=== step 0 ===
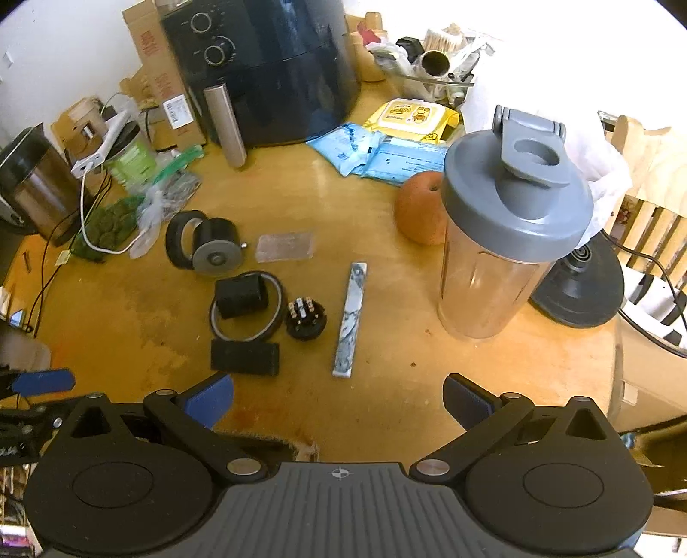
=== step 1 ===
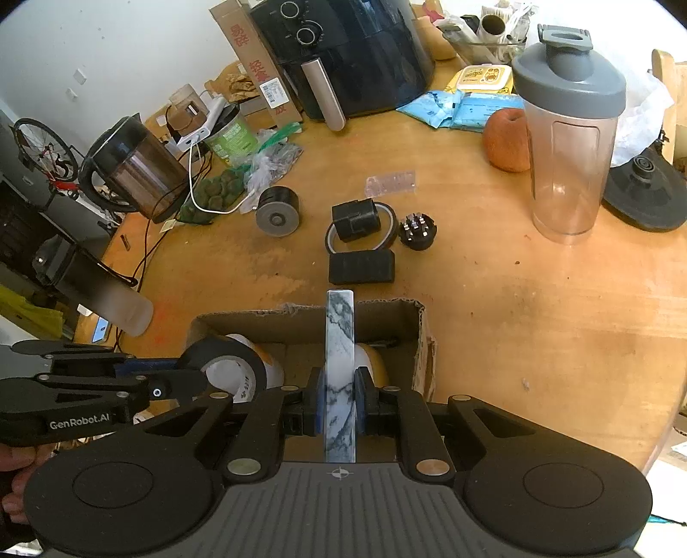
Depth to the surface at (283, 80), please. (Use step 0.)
367 millimetres
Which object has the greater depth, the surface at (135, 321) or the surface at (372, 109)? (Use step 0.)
The surface at (372, 109)
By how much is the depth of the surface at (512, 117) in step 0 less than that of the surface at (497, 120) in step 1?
160 millimetres
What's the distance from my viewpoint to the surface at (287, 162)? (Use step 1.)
532 millimetres
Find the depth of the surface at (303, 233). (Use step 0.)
368 millimetres
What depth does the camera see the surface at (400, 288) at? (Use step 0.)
322 millimetres
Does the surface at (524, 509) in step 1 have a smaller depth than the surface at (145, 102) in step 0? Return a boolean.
True
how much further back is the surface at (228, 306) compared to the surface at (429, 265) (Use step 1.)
98 millimetres
